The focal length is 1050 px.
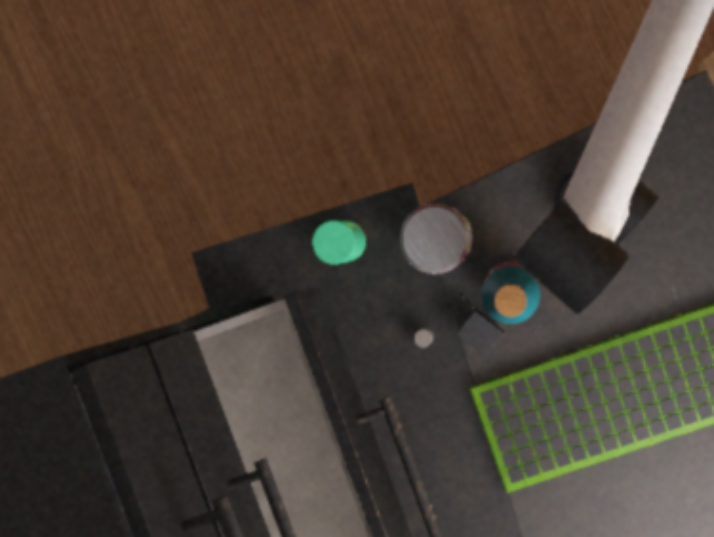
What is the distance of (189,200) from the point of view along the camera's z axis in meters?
2.117

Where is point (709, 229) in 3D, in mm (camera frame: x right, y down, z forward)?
(401, -45, 1167)

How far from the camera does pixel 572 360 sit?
1181mm

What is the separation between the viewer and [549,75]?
2006mm

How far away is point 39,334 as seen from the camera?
85.51 inches

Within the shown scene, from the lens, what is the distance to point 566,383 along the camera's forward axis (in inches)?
46.45

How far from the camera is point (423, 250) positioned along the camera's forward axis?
43.48 inches

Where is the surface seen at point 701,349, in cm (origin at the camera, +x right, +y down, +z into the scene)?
(39.0, 9.1, 115.6)

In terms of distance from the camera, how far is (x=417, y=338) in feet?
3.916

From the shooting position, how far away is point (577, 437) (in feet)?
3.872

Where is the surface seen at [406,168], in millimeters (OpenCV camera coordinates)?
(98, -196, 2052)

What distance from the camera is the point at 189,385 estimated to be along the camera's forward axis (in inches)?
32.65

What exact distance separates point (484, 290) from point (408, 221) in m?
0.113
